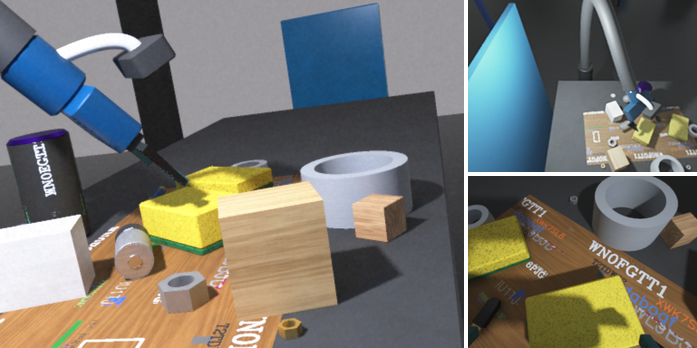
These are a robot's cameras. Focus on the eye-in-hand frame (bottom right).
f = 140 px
The nut is the target. How far do I shift sideways and vertically to align?
=> Right 0.5 centimeters; up 12.3 centimeters
From the fingertips, how would one move along the gripper's axes to arrive at the roll of tape at pixel (636, 198)?
=> Right 10.4 centimeters; up 11.8 centimeters; forward 16.0 centimeters
left or right to line up w/ the plug?
=> Left
